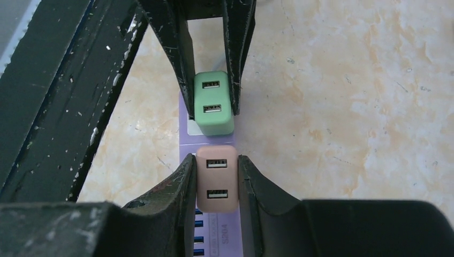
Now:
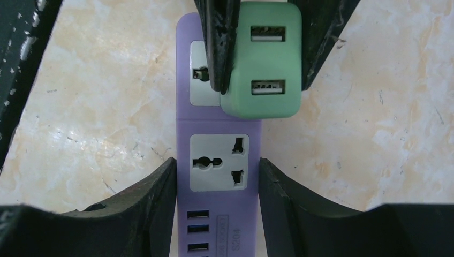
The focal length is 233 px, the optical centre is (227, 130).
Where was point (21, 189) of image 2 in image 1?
[105, 165]
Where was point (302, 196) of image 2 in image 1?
on the gripper
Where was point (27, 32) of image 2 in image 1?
[117, 71]
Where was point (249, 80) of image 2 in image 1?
moved
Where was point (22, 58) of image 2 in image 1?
[113, 85]
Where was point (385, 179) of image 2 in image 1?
[373, 139]
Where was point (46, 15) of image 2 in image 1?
[128, 61]
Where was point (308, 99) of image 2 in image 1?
[292, 87]
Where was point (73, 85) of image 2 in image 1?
[140, 96]
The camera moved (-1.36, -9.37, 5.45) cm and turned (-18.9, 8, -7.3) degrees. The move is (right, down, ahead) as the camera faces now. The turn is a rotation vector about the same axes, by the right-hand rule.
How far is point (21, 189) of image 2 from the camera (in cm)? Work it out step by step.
Match in image 1: (105, 165)
Lens distortion: small
Corrected for the turn = (105, 165) rotated by (18.9, -8, 7.3) degrees = (58, 67)
Parallax in y = 67 − 189 = -122 px
Pixels from centre = 67 − 130 = -63 px
Depth = (focal length × move down − pixels from centre × move ahead) / parallax = (233 × (-9.37) − (-63) × 5.45) / (-122) = (-2183.21 − (-343.35)) / (-122) = -1839.86 / (-122) = 15.1 cm
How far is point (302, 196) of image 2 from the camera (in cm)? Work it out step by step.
Match in image 1: it moves with the camera, so can't triangulate
Estimated depth ≈ 8.4 cm
